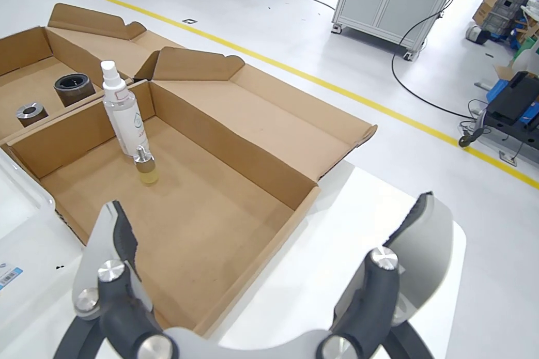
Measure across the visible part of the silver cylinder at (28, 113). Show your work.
True size ≈ 3.7 cm
Opposite edges: (18, 119), (42, 107)
Size in the image = √((42 − 18)² + (119 − 107)²) = 27 px
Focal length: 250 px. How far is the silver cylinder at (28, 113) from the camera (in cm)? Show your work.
Depth = focal length × true size ÷ size in the image = 250 × 3.7 ÷ 27 = 34.3 cm
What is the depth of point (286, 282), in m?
0.29
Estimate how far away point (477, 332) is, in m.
0.85
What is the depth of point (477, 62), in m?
2.83
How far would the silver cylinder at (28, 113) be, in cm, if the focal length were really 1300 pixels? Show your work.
Depth = focal length × true size ÷ size in the image = 1300 × 3.7 ÷ 27 = 178.1 cm
